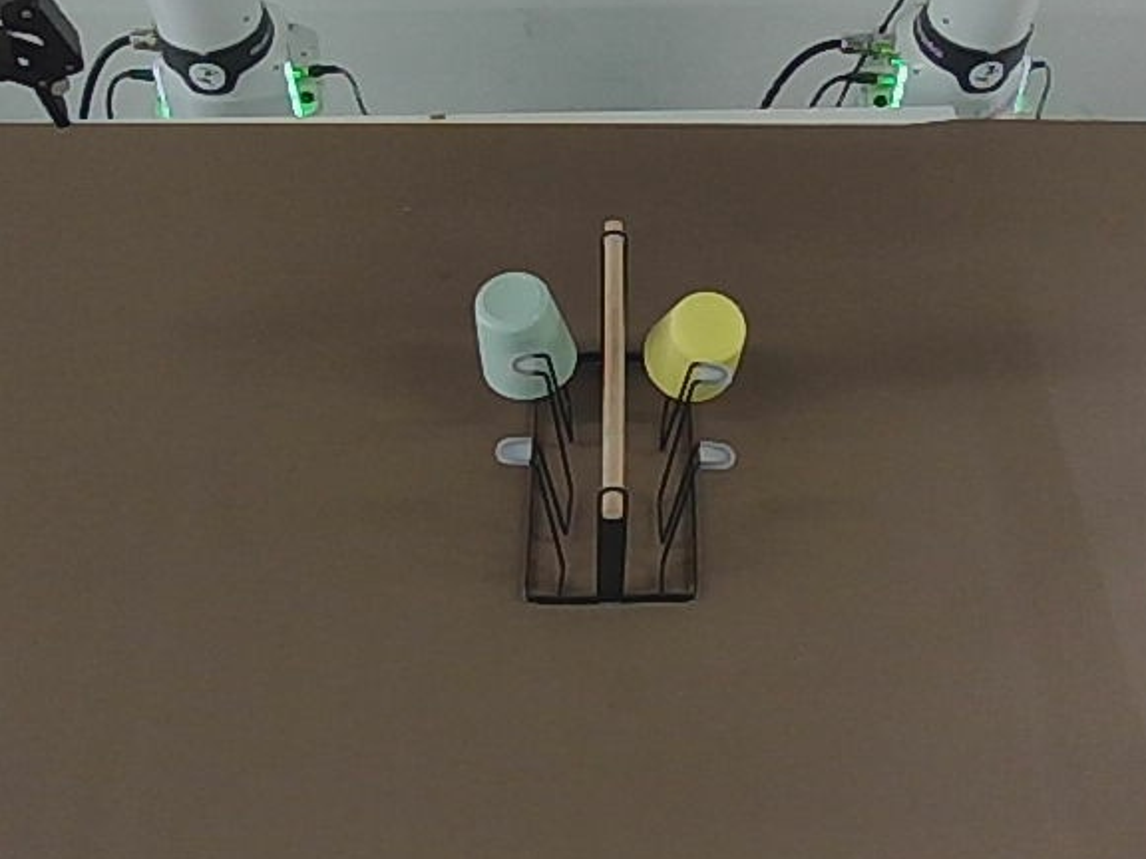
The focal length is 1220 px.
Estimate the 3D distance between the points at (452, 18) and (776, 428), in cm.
111.1
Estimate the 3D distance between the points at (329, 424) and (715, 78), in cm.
120.3
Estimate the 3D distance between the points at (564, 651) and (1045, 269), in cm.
58.0
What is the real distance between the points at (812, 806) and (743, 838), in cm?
5.5
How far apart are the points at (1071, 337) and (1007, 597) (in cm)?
27.3
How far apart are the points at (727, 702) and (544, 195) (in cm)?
52.5
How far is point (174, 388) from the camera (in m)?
1.05
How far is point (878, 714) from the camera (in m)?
0.90
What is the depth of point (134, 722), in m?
0.88
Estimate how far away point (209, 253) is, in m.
1.14
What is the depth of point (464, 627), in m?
0.93
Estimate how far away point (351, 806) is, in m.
0.85
